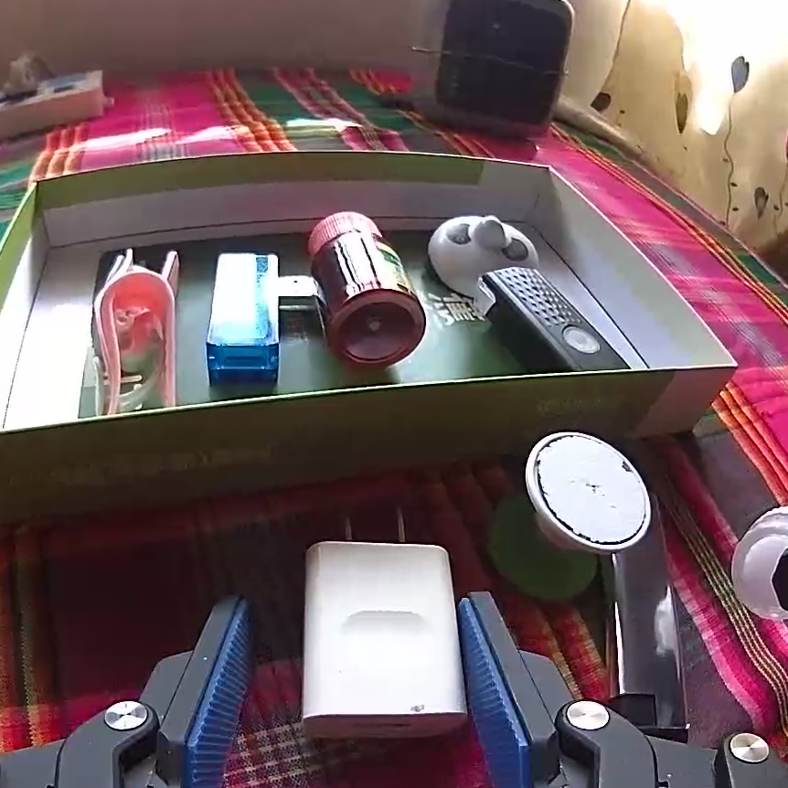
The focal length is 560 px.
From the camera's view, compared with the green box at <207, 454>, is the white charger right or left? Answer: Right.
Which way, left or right, should the red-capped bottle be dragged across the image to reach the pink clip? Answer: Left.
In camera-relative terms, what left/right, up/down and forward/back movement carries the blue case at <245, 322> to the position of the pink clip at <138, 326>? Report lengths in mm. A rough figure will do. Answer: Left: 26 mm / down: 6 mm / back: 23 mm.
Is the white charger down or up from the red-capped bottle as it appears in the image? Answer: Down.
Quick one: the red-capped bottle narrower than 11 mm? Reply YES or NO. Answer: NO.
Is the blue case at <245, 322> supposed to come closer to the camera or go farther from the camera to get to the white charger? Answer: Closer.
If the fingers spread to 40 mm, is the blue case at <245, 322> narrow enough for them? Reply YES or NO. Answer: YES.
